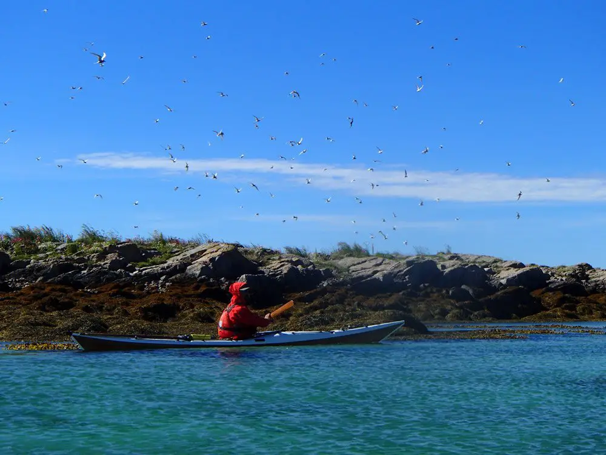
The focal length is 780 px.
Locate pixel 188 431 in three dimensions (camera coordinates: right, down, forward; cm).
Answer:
(-229, 406, 1555)

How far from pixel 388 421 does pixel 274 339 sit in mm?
13176

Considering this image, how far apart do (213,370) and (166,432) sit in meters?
8.12

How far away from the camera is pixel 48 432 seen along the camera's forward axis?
15.3m

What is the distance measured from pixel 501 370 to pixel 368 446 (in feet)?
36.4

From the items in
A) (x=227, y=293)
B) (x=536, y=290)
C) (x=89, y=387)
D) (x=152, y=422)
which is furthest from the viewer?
(x=536, y=290)

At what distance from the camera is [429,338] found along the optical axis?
3341cm

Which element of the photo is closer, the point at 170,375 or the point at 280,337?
the point at 170,375

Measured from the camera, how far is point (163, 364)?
24.9 metres

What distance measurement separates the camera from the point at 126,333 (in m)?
32.5

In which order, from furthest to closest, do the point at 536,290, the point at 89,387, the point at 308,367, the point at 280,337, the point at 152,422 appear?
the point at 536,290, the point at 280,337, the point at 308,367, the point at 89,387, the point at 152,422

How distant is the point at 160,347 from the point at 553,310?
28.6m

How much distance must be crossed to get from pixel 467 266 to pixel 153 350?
28057 mm

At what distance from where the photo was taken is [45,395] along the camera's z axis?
19.1 m

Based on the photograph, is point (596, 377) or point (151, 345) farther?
point (151, 345)

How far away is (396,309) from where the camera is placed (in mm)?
41125

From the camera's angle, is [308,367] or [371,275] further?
[371,275]

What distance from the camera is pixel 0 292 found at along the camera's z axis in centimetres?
4203

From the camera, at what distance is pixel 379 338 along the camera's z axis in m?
31.6

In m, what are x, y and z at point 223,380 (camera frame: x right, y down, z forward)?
(-2.23, 4.28, 21.77)

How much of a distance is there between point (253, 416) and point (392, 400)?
147 inches

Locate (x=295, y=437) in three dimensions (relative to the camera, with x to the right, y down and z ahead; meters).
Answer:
(-0.15, 4.05, 15.02)

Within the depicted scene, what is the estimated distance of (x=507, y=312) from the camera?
47.9 metres
